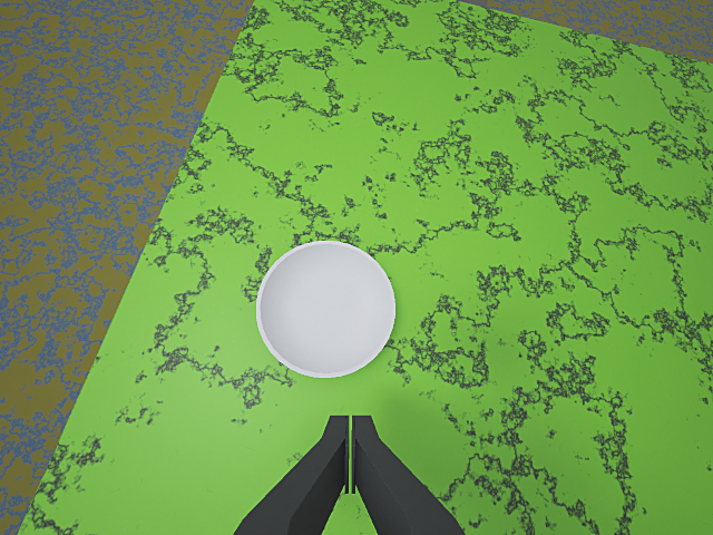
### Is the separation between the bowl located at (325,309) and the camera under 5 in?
No.

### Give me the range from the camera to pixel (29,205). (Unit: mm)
1134

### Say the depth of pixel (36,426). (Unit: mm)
920

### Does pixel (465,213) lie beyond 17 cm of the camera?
Yes.

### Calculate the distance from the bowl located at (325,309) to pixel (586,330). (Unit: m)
0.227

